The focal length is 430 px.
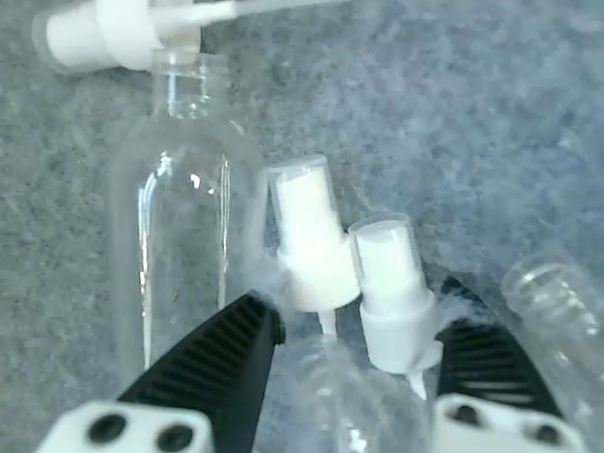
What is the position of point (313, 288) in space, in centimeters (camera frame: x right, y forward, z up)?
(0.3, 11.9, -1.7)

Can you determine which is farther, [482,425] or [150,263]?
[150,263]

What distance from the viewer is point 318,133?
0.135m

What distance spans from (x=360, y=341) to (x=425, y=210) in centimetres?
5.0

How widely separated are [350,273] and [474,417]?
0.056 meters

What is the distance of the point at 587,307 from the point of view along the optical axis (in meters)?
0.128

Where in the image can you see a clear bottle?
[175, 237]

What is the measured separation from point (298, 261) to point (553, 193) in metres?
0.078

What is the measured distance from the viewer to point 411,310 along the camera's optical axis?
125 millimetres

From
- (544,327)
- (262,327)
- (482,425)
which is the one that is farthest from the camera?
(544,327)

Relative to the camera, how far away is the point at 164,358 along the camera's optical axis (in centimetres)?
9.4

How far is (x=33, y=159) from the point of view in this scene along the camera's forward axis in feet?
0.521

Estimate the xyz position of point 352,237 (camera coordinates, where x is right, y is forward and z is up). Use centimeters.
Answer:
(1.5, 12.7, -0.3)

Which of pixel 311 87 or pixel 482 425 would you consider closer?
pixel 482 425

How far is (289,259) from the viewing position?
0.396 ft

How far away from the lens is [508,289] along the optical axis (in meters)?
0.135

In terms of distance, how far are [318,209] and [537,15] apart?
0.078 metres

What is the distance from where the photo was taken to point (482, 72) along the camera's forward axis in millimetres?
120
